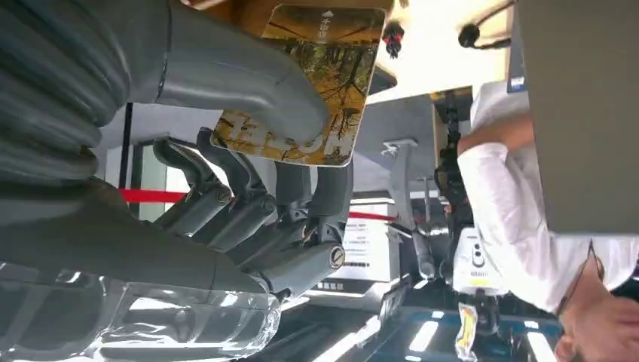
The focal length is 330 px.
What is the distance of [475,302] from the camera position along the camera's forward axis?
71.38 inches

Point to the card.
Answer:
(340, 84)

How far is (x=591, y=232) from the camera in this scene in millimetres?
198

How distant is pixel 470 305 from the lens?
178.4cm
